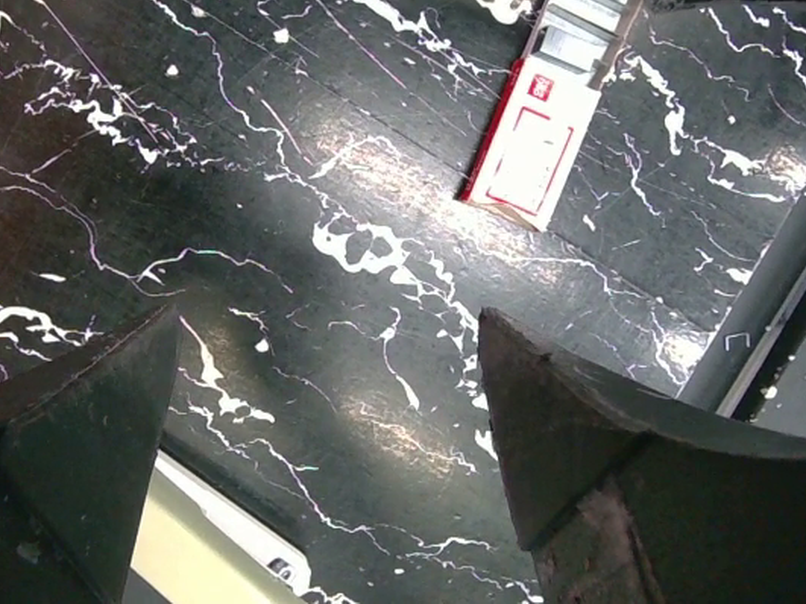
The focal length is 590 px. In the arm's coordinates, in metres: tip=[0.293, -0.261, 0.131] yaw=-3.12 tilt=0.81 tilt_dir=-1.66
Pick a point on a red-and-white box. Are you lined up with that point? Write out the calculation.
Red-and-white box: pixel (528, 152)
Going straight down, the gripper lands at: (298, 270)
Offset right in the image ≈ 0.100 m
Offset up in the image ≈ 0.055 m
Image right, in the arm's axes = (cos(yaw), sin(yaw)) = (cos(-3.12), sin(-3.12)) = (-1.000, -0.022)
Image up, in the arm's axes = (-sin(yaw), cos(yaw)) = (0.022, -1.000)
Move = offset right · image right + offset up · image up = 0.100 · (-1.000, -0.022) + 0.055 · (0.022, -1.000) = (-0.099, -0.057) m
New position = tip + move = (0.293, -0.261) + (-0.099, -0.057) = (0.194, -0.318) m
Length of the move = √((-0.099)² + (-0.057)²) = 0.114 m
Lined up (within 0.02 m)? 0.114 ≥ 0.02, so no
